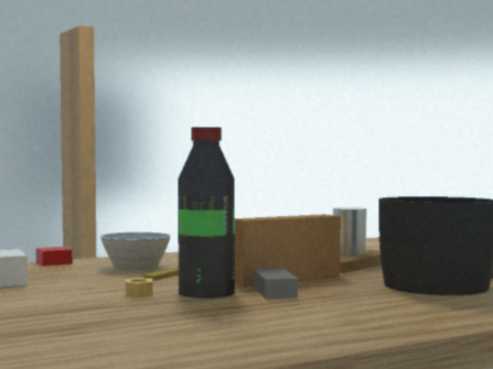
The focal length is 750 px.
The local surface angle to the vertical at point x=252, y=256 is 0 degrees.
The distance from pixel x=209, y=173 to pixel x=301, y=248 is 0.161 metres.
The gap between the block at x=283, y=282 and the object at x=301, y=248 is 0.008 metres.
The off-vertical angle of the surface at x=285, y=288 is 0 degrees.
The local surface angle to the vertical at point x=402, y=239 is 3 degrees.
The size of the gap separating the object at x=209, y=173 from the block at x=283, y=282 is 0.023 metres.
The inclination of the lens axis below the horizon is 2 degrees.
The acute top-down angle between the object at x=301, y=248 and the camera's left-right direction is 32 degrees.
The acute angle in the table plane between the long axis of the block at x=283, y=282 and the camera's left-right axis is 80 degrees.
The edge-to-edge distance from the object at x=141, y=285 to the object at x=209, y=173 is 0.025 metres.
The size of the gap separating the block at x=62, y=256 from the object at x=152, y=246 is 0.045 metres.
